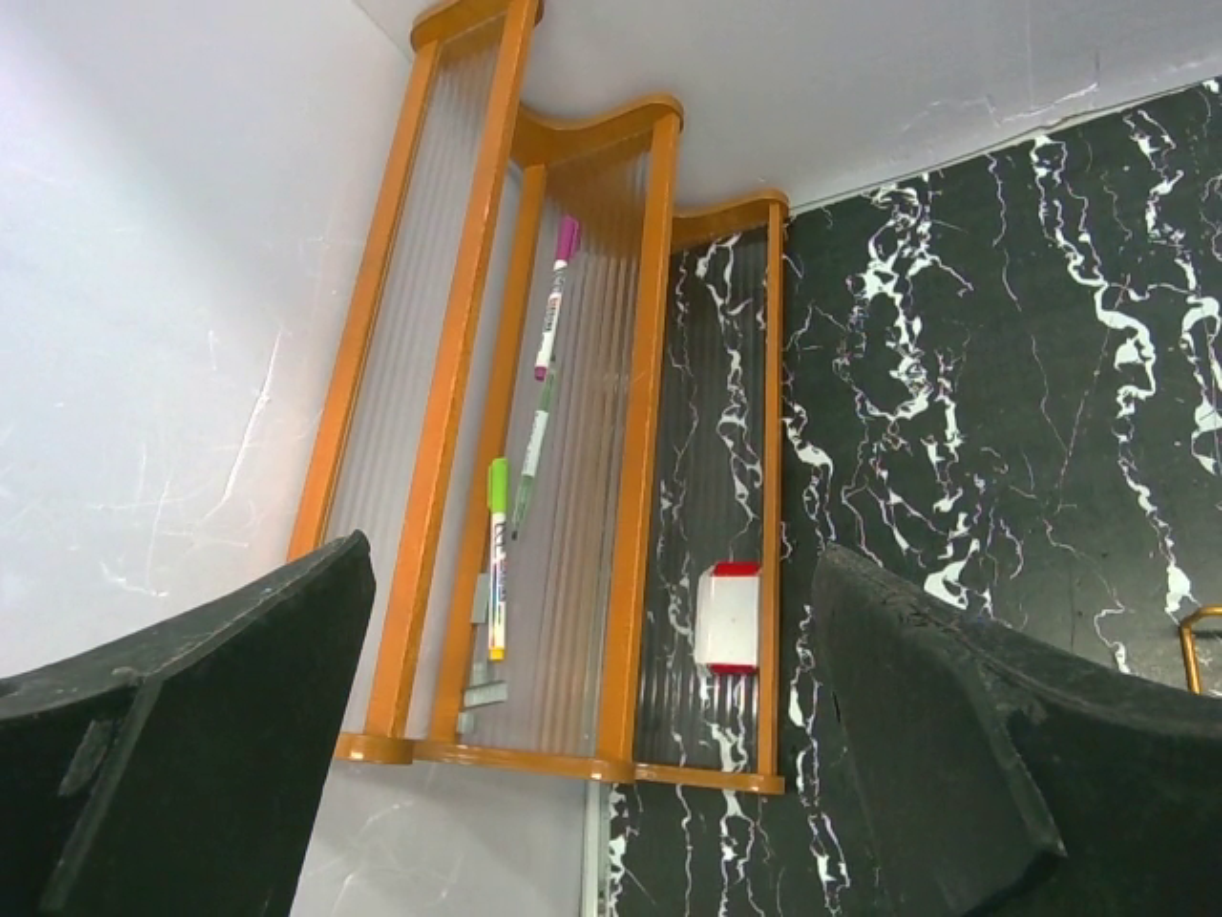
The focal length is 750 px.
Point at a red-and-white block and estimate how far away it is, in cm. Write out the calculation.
Position in the image: (728, 597)
Endpoints: (727, 562), (727, 673)
Size in the image = 673 − 562 = 111 px
Actual size ≈ 8.0 cm
Distance = focal length × actual size ÷ size in the image = 750 × 8.0 ÷ 111 = 54.1 cm
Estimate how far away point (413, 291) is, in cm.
46.8
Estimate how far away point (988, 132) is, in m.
0.588
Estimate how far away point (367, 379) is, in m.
0.439
